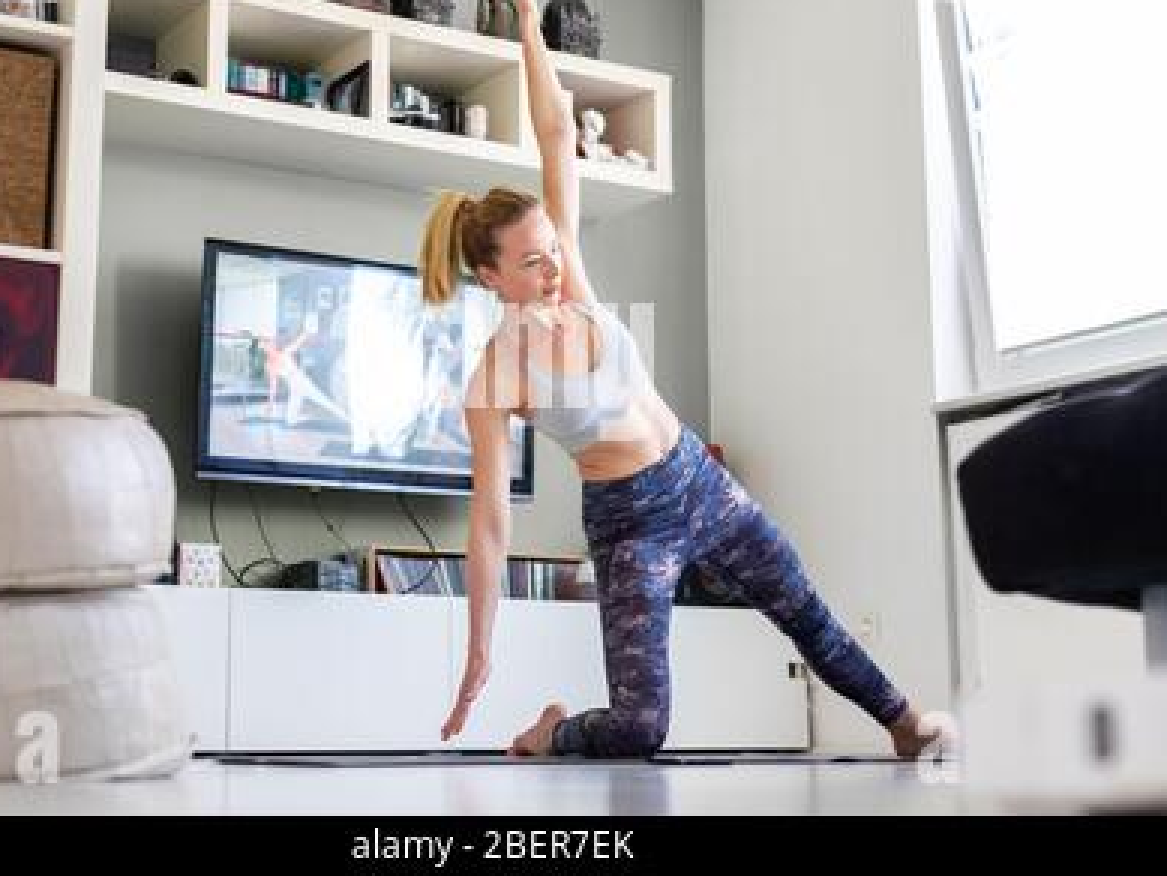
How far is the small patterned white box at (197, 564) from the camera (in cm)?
414.8
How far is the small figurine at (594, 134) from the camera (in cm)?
503.7
